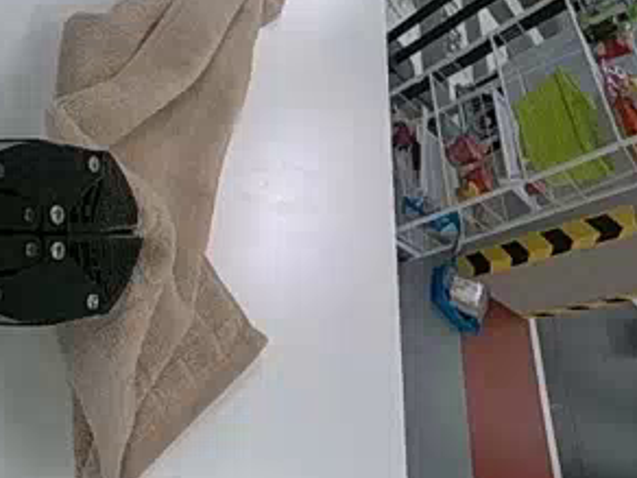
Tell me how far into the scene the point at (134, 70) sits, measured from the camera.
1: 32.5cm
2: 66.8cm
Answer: 1
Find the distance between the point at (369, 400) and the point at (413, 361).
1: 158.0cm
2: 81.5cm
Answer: 1
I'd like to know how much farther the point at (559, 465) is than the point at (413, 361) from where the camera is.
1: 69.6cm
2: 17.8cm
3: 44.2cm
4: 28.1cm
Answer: 1
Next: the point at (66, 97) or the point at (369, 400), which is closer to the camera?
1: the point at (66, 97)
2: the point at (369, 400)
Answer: 1
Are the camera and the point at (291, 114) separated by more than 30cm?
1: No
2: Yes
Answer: 2
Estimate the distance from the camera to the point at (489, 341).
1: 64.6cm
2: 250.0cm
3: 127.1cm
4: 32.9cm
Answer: 2
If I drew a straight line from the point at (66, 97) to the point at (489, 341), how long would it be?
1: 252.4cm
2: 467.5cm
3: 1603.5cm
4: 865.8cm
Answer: 1
